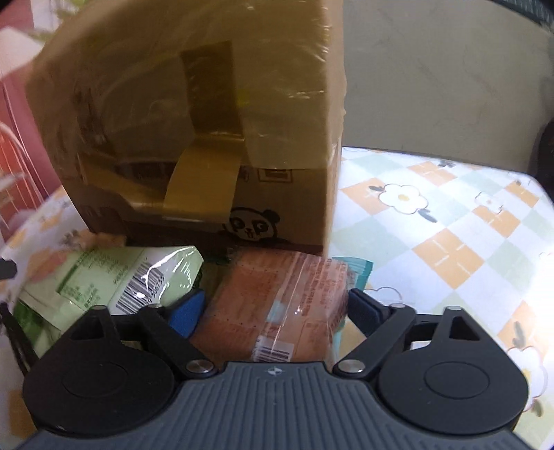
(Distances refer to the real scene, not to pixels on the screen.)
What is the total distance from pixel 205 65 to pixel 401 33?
1.276m

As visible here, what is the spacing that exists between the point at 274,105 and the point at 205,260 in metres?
0.140

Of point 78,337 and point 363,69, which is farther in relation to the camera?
point 363,69

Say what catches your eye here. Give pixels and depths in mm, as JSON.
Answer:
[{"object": "checkered tablecloth", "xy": [450, 235], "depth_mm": 208}, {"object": "orange snack pack", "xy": [277, 304], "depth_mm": 132}, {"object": "taped cardboard box", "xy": [200, 131], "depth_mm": 131}]

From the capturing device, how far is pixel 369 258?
204 mm

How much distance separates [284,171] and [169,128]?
7.2cm

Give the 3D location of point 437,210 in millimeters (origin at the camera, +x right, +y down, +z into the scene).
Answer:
(171, -21, 236)

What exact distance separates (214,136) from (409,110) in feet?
4.400

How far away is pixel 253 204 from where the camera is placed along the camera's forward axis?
0.530 ft

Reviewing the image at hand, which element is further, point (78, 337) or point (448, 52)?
point (448, 52)

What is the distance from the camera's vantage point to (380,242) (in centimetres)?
21.5

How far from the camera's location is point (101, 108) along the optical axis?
5.16 inches

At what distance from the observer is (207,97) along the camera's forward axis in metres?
0.116

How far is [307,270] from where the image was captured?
14.8 centimetres

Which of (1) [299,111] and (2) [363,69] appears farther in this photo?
(2) [363,69]

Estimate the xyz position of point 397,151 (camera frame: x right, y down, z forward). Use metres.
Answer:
(0.682, -0.443, 1.299)

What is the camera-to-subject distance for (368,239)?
220 mm

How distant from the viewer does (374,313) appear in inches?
3.77
